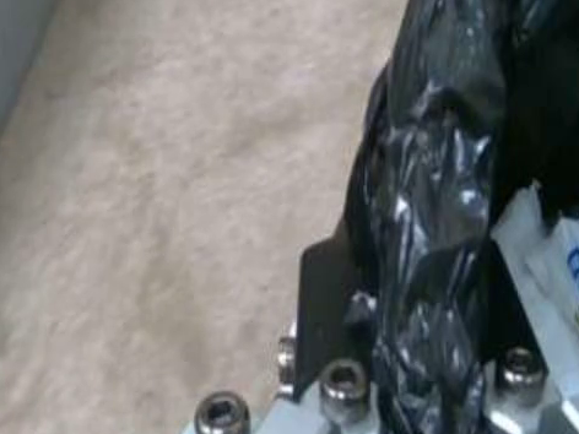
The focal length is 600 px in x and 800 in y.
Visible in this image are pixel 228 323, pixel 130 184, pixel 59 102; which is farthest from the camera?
pixel 59 102

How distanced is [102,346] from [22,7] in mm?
278

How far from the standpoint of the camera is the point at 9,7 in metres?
0.55

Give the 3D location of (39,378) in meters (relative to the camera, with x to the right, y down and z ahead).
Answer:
(-0.178, 0.087, 0.430)

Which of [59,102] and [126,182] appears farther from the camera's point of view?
[59,102]

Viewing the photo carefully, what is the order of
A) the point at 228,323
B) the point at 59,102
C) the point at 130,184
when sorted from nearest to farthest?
the point at 228,323 < the point at 130,184 < the point at 59,102

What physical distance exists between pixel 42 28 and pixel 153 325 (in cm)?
30.5

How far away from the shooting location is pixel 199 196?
1.603ft

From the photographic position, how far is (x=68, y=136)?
542mm

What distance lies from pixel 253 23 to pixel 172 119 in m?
0.11

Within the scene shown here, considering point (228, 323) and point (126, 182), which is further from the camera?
point (126, 182)

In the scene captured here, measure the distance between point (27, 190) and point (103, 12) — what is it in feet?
0.58

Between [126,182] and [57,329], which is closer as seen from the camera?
[57,329]

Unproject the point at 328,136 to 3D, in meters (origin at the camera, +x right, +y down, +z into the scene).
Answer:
(0.033, -0.050, 0.501)

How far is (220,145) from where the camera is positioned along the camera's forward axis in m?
0.51

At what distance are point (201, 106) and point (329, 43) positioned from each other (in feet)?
0.41

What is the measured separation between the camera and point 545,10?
0.420ft

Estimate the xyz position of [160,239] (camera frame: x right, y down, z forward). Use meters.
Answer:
(-0.101, 0.014, 0.473)

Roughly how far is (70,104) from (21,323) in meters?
0.17

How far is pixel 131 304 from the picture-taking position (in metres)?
0.45

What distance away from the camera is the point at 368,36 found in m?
0.55

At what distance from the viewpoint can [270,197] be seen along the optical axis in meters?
0.48

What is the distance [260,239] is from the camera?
460 mm
